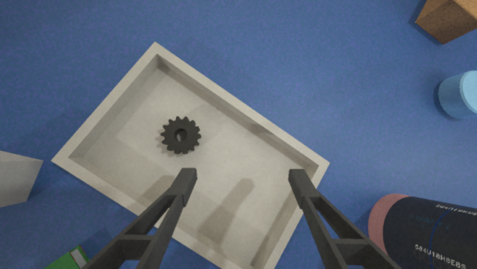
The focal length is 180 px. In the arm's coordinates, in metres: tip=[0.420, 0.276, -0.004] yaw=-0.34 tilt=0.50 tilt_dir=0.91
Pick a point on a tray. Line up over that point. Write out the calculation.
Tray: at (227, 159)
Where the gripper would land: (234, 170)
Offset right in the image: about -0.006 m
Offset up in the image: about 0.009 m
Image right, in the arm's axes = (cos(yaw), sin(yaw)) = (cos(-0.34), sin(-0.34)) = (0.943, -0.333)
Image up, in the arm's axes = (-sin(yaw), cos(yaw)) = (0.333, 0.943)
Move = offset right * image right + offset up * image up = -0.006 * (0.943, -0.333) + 0.009 * (0.333, 0.943) = (-0.003, 0.010) m
New position = tip + move = (0.420, 0.276) + (-0.003, 0.010) = (0.417, 0.286) m
Distance to move = sqrt((-0.003)^2 + 0.010^2) = 0.010 m
Lined up before the move (within 0.02 m)? 0.010 < 0.02, so yes
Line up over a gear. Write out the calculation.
Gear: at (174, 133)
Where the gripper would land: (234, 170)
Offset right in the image: about -0.051 m
Offset up in the image: about 0.030 m
Image right, in the arm's axes = (cos(yaw), sin(yaw)) = (cos(-0.34), sin(-0.34)) = (0.943, -0.333)
Image up, in the arm's axes = (-sin(yaw), cos(yaw)) = (0.333, 0.943)
Move = offset right * image right + offset up * image up = -0.051 * (0.943, -0.333) + 0.030 * (0.333, 0.943) = (-0.038, 0.045) m
New position = tip + move = (0.420, 0.276) + (-0.038, 0.045) = (0.382, 0.321) m
Distance to move = sqrt((-0.038)^2 + 0.045^2) = 0.059 m
Lined up before the move (within 0.02 m)? 0.059 >= 0.02, so no
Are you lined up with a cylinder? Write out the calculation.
Cylinder: at (459, 95)
Where the gripper would land: (234, 170)
Offset right in the image: about 0.230 m
Offset up in the image: about 0.077 m
Image right, in the arm's axes = (cos(yaw), sin(yaw)) = (cos(-0.34), sin(-0.34)) = (0.943, -0.333)
Image up, in the arm's axes = (-sin(yaw), cos(yaw)) = (0.333, 0.943)
Move = offset right * image right + offset up * image up = 0.230 * (0.943, -0.333) + 0.077 * (0.333, 0.943) = (0.243, -0.004) m
New position = tip + move = (0.420, 0.276) + (0.243, -0.004) = (0.663, 0.272) m
Distance to move = sqrt(0.243^2 + (-0.004)^2) = 0.243 m
Lined up (within 0.02 m)? 0.243 >= 0.02, so no
